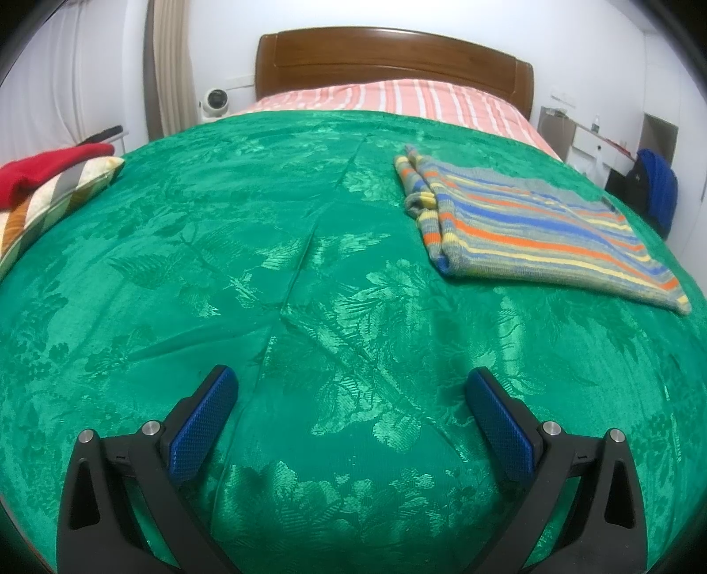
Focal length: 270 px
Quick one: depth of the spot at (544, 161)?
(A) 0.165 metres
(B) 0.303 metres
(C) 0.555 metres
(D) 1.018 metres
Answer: (C) 0.555 metres
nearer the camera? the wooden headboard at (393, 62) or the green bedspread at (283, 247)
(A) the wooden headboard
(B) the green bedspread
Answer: (B) the green bedspread
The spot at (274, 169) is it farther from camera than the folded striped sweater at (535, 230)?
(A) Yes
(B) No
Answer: (A) Yes
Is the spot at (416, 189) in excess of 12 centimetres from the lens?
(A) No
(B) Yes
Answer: (B) Yes
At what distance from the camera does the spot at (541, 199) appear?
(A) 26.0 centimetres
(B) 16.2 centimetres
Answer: (A) 26.0 centimetres
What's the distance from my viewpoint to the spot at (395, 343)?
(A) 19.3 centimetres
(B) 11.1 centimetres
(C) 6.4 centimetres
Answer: (B) 11.1 centimetres
